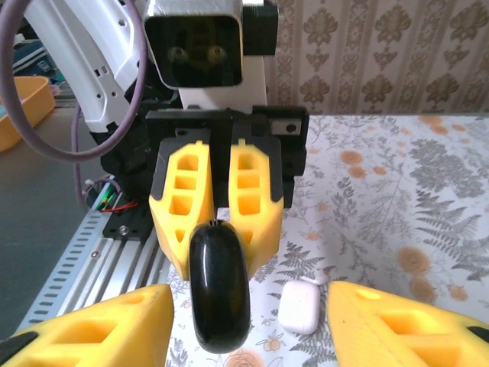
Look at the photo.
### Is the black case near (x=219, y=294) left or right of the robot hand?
left

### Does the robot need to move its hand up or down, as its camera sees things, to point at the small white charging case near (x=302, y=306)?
down

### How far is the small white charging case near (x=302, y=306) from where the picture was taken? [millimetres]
333 millimetres

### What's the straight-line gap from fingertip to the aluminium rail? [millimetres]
392 millimetres

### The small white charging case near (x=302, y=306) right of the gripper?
yep

